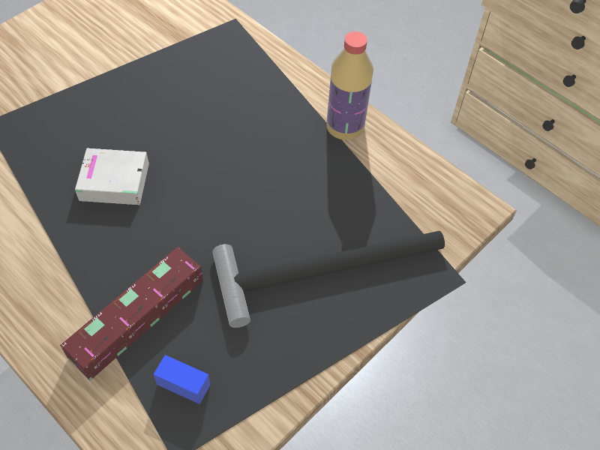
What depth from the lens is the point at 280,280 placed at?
96.2 centimetres

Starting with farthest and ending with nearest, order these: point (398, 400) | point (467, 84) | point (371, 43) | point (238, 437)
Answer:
point (371, 43)
point (467, 84)
point (398, 400)
point (238, 437)

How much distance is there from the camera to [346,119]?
1079 millimetres

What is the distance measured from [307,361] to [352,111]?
1.207ft

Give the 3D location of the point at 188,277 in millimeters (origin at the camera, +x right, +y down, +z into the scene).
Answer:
(-141, 66, 937)

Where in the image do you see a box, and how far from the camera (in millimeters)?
[132,313], 907 millimeters

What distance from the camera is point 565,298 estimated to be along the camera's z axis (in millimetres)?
1848

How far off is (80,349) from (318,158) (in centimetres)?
43.5

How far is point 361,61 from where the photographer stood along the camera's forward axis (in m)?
1.00

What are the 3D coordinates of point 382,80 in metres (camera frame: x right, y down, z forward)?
(0.247, -0.435, 2.236)

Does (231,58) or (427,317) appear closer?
(231,58)

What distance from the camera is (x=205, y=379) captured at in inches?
34.25

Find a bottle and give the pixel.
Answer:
(349, 88)

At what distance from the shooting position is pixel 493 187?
2.03 meters

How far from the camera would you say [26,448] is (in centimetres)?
160.7

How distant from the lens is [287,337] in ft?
3.08

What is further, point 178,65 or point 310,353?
point 178,65

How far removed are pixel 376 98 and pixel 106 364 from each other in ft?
4.84

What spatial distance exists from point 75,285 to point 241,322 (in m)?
0.23
